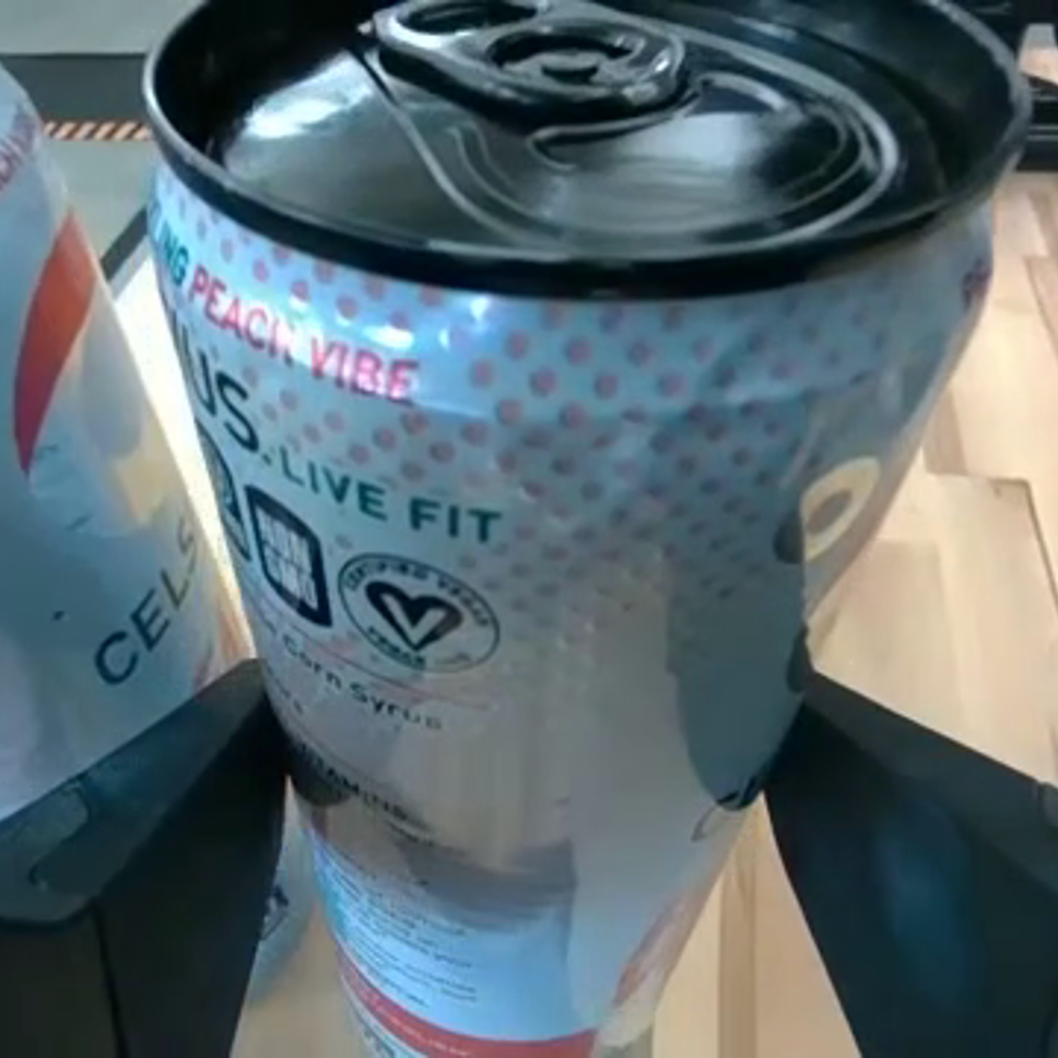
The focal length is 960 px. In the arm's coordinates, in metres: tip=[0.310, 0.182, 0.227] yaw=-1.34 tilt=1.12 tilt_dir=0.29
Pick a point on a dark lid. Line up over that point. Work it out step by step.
Dark lid: pixel (524, 142)
Going straight down, the gripper lands at: (525, 705)
Error right in the picture ≈ 0.005 m
Error up in the picture ≈ 0.003 m
Picture right, in the arm's axes = (cos(yaw), sin(yaw)) = (cos(-1.34), sin(-1.34)) = (0.229, -0.973)
Picture up, in the arm's axes = (-sin(yaw), cos(yaw)) = (0.973, 0.229)
Move = error right × picture right + error up × picture up = 0.005 × (0.229, -0.973) + 0.003 × (0.973, 0.229) = (0.004, -0.004) m
New position = tip + move = (0.310, 0.182) + (0.004, -0.004) = (0.314, 0.178) m
Length of the move = √(0.004² + (-0.004)²) = 0.006 m
Lined up to begin with (within 0.02 m)? 0.006 < 0.02, so yes
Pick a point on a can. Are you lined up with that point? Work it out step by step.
Can: pixel (551, 642)
Going straight down, the gripper lands at: (525, 705)
Error right in the picture ≈ 0.003 m
Error up in the picture ≈ -0.021 m, after correcting for the viewing angle (in raw pixels, the point is above the landing spot)
Picture right, in the arm's axes = (cos(yaw), sin(yaw)) = (cos(-1.34), sin(-1.34)) = (0.229, -0.973)
Picture up, in the arm's axes = (-sin(yaw), cos(yaw)) = (0.973, 0.229)
Move = error right × picture right + error up × picture up = 0.003 × (0.229, -0.973) + (-0.021) × (0.973, 0.229) = (-0.020, -0.008) m
New position = tip + move = (0.310, 0.182) + (-0.020, -0.008) = (0.290, 0.174) m
Length of the move = √((-0.020)² + (-0.008)²) = 0.022 m
Lined up (within 0.02 m)? 0.022 ≥ 0.02, so no
